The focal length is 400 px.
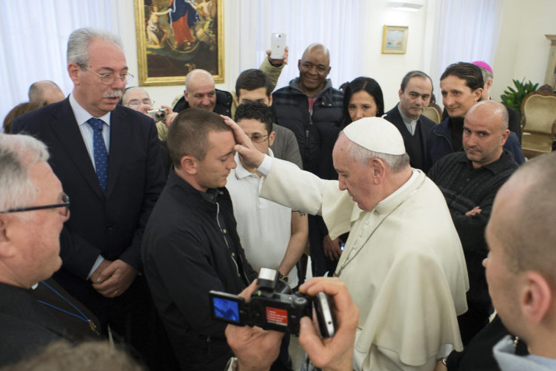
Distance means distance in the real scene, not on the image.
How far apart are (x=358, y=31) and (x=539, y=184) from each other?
7.29 metres

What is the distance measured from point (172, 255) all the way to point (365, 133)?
3.13 feet

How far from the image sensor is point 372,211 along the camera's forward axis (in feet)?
5.91

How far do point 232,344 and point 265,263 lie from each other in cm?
137

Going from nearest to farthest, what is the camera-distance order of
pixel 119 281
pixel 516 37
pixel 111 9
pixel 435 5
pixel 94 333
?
1. pixel 94 333
2. pixel 119 281
3. pixel 111 9
4. pixel 435 5
5. pixel 516 37

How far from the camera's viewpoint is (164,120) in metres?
3.39

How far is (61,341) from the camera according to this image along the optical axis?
0.63 metres

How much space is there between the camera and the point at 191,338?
70.5 inches

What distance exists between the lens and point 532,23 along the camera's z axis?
9.65 meters

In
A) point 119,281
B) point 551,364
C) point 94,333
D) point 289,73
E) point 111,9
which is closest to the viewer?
point 551,364

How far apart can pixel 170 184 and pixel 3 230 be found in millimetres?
824

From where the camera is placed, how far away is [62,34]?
4767 millimetres

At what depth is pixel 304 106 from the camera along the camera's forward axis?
371 cm

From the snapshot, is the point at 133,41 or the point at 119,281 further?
the point at 133,41

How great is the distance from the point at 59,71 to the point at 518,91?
900cm

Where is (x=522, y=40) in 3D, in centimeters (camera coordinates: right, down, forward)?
(633, -376, 993)

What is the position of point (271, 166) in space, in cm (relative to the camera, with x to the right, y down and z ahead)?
(-3, -10, 214)

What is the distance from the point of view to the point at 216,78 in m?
6.05

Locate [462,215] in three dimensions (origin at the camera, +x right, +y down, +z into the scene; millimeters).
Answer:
(994, 161, 2097)

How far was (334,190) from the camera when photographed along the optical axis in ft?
7.14

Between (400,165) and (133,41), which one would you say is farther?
(133,41)

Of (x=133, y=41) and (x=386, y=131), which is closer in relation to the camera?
(x=386, y=131)

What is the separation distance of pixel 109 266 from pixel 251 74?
6.33 ft
